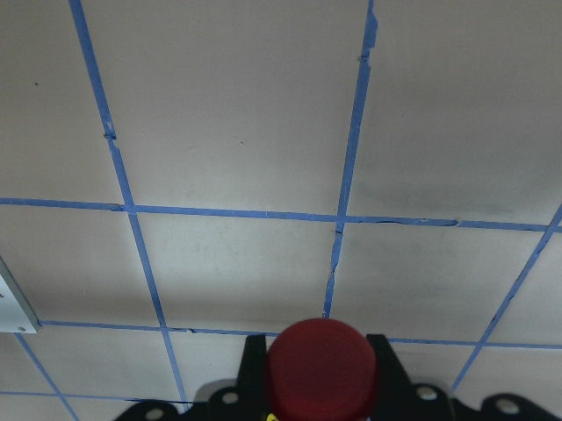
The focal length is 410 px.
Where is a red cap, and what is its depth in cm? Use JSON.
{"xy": [320, 360], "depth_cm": 12.8}
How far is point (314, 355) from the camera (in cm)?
13.0
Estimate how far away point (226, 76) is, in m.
0.360
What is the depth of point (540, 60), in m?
0.341
